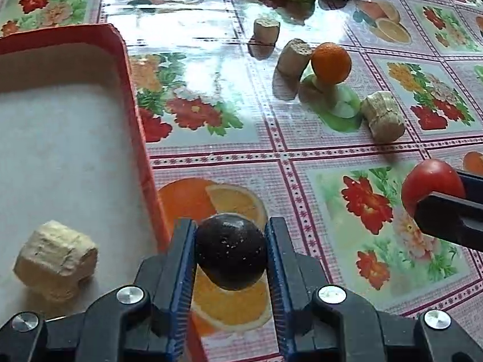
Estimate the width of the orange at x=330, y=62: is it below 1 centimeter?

no

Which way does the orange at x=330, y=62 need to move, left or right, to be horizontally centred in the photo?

left

